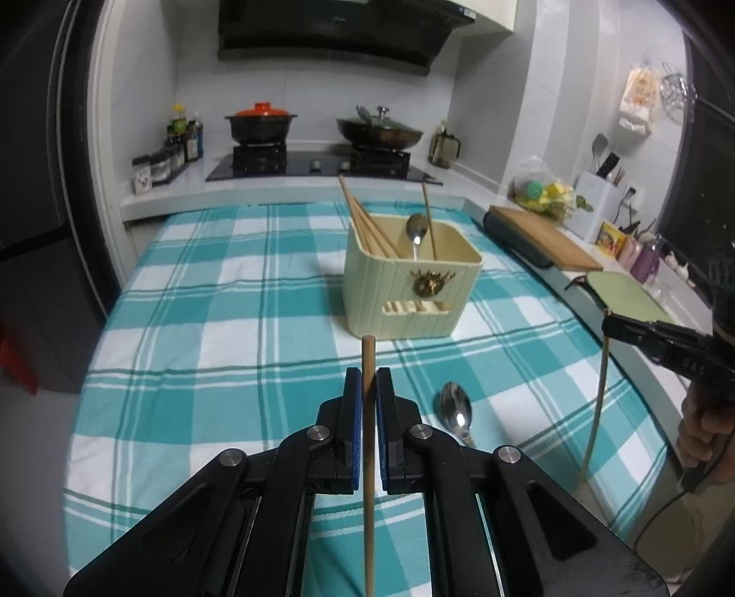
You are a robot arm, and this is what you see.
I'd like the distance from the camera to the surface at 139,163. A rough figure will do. 505 mm
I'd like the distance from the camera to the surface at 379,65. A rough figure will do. 902 mm
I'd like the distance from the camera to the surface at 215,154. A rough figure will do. 939 mm
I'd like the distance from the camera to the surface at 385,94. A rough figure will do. 1008 mm
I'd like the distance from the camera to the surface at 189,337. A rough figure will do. 320 mm
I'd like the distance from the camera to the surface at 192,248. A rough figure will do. 481 mm
